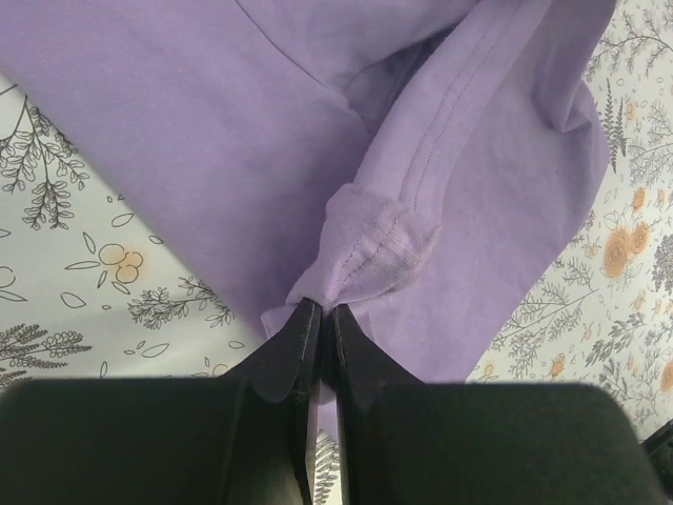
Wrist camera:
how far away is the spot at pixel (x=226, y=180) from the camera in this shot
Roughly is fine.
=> I'd estimate 177 mm.
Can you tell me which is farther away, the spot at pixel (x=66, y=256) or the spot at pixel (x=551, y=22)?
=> The spot at pixel (x=551, y=22) is the more distant one.
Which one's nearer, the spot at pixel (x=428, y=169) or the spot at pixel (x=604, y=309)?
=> The spot at pixel (x=428, y=169) is nearer the lens.
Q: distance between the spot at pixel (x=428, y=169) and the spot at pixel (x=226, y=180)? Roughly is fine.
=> roughly 85 mm
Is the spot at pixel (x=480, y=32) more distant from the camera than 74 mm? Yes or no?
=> yes
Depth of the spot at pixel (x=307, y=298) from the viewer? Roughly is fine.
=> Around 143 mm.
